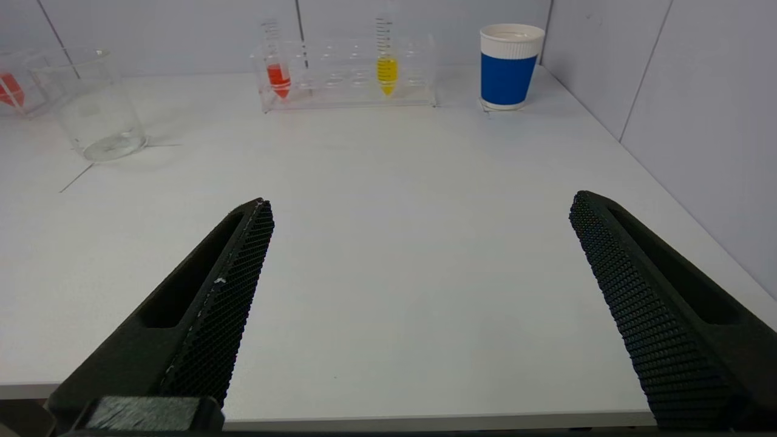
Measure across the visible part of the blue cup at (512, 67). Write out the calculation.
Real size: about 6.2 cm
Endpoints: (481, 67), (533, 67)
Size in pixels = 533 - 481 = 52 px
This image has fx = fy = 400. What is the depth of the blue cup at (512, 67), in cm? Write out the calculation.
Distance = focal length * real size / size in pixels = 400 * 6.2 / 52 = 47.7 cm
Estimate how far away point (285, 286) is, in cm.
28.2
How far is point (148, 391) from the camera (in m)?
0.066
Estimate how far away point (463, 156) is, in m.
0.421
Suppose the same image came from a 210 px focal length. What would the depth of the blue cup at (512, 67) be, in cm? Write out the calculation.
Distance = focal length * real size / size in pixels = 210 * 6.2 / 52 = 25.0 cm
